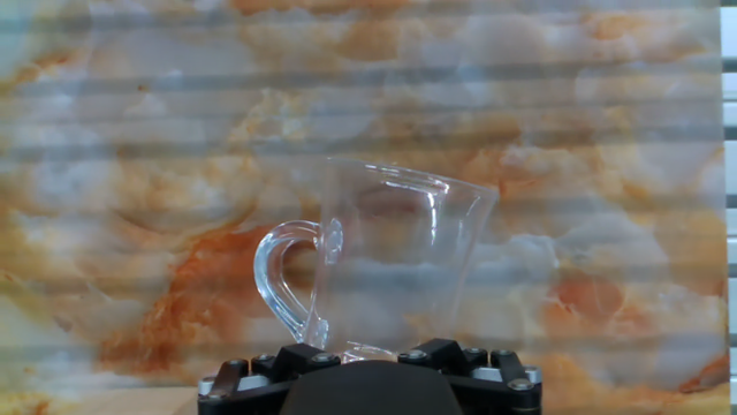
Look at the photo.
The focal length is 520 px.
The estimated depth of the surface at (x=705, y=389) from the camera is thirty centimetres.
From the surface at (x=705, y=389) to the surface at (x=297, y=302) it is twenty-four centimetres.
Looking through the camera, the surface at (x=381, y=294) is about thirty-one centimetres away.
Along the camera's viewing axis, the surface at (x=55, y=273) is thirty-two centimetres out.
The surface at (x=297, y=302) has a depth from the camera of thirty-one centimetres.
